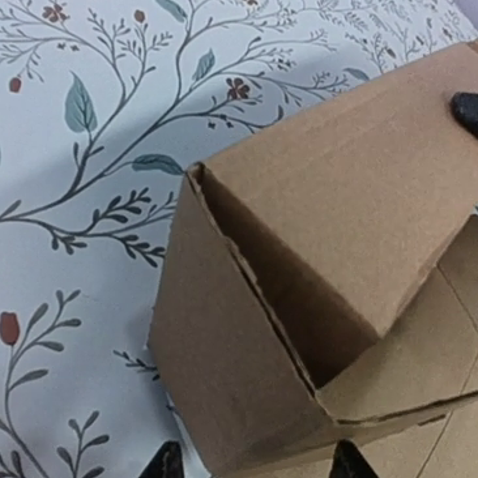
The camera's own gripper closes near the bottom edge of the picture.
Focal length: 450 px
**Question:** what's the in-plane offset to the box located at x=344, y=187 from the tool tip's line
(in centimeters) Number only. Count right and down as positive.
**Answer:** (+1.9, -5.6)

**Question:** Tell me the along-axis distance from the gripper's tips to the box located at x=344, y=187. (in centimeters) Number only.
**Answer:** 2.9

